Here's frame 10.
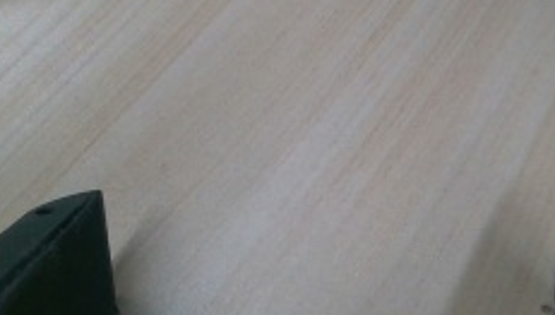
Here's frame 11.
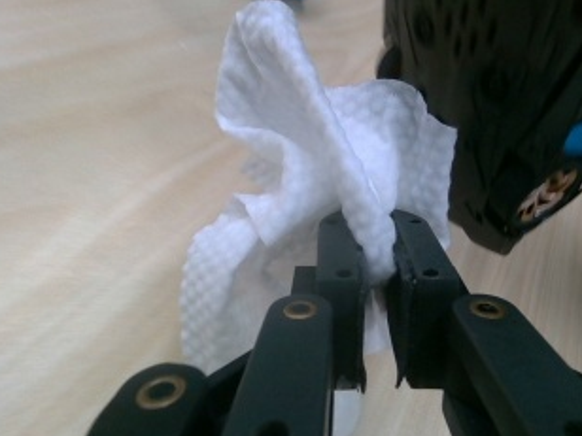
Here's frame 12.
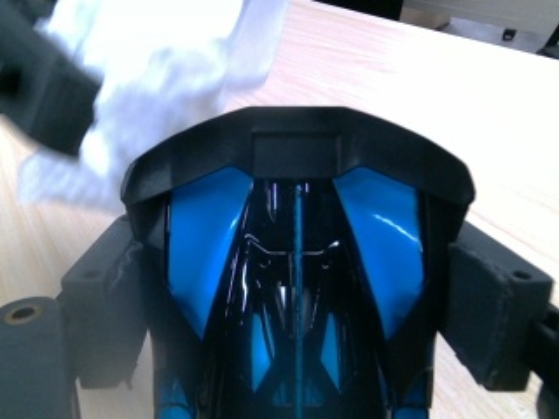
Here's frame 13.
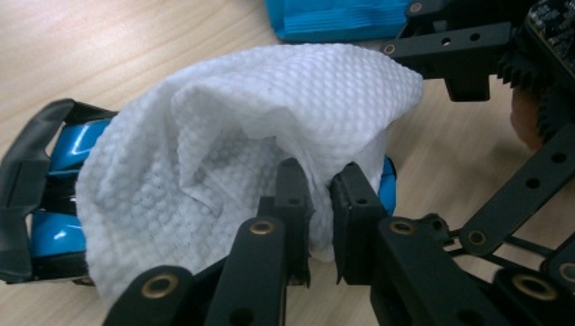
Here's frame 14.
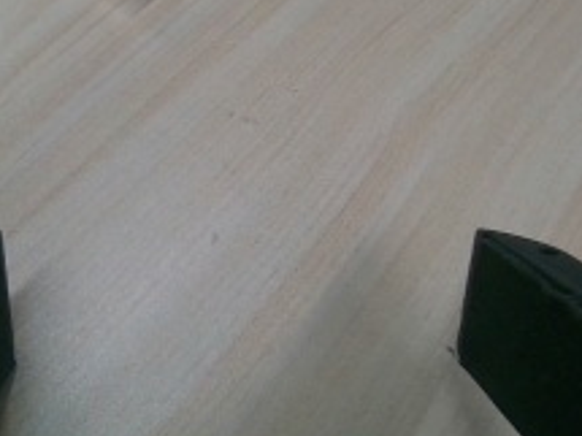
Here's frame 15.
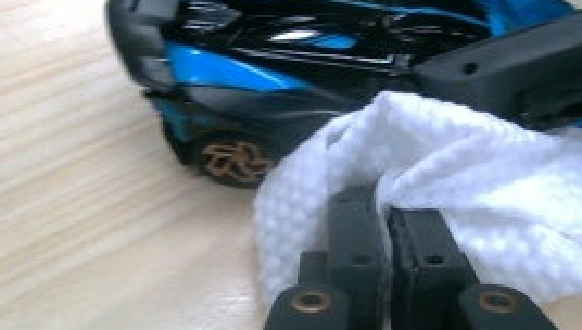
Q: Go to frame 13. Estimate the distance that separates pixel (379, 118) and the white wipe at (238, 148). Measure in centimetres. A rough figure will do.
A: 5 centimetres
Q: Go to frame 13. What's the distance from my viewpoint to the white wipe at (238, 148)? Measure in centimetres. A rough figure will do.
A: 10 centimetres
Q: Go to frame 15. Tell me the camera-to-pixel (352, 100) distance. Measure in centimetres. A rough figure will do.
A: 11 centimetres
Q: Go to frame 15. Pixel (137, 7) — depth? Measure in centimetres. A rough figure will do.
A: 11 centimetres
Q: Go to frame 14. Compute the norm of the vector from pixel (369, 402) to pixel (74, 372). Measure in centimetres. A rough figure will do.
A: 5 centimetres
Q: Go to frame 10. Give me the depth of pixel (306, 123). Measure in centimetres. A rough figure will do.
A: 12 centimetres
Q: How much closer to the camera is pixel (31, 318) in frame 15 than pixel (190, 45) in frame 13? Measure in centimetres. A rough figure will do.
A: 9 centimetres
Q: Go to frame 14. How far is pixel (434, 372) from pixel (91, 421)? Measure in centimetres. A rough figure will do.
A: 6 centimetres
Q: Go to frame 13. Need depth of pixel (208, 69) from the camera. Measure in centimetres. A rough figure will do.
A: 10 centimetres
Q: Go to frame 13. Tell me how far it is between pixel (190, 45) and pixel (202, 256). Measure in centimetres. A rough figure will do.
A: 14 centimetres
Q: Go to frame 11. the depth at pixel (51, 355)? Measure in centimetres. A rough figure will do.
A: 11 centimetres
